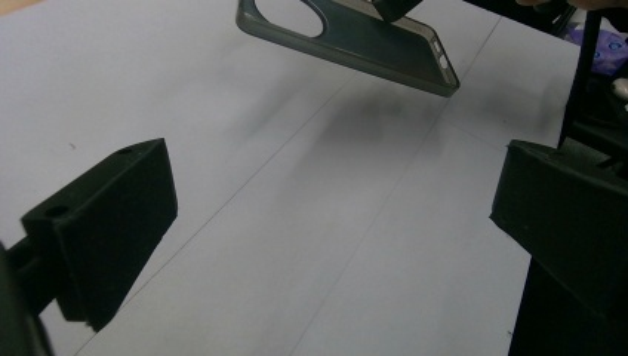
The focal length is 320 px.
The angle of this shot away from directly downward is 35 degrees.
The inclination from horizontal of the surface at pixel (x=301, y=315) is 0 degrees.
